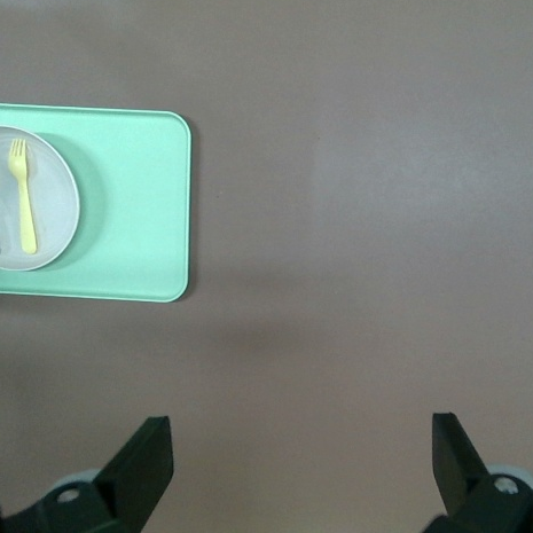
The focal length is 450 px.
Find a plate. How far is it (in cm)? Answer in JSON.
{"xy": [52, 186], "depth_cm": 62.6}
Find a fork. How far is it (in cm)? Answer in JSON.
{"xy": [16, 157], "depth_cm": 61.8}
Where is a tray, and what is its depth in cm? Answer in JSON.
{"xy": [128, 157], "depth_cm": 62.0}
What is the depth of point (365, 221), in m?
0.624
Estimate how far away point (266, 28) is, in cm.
59.9
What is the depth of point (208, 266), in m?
0.637
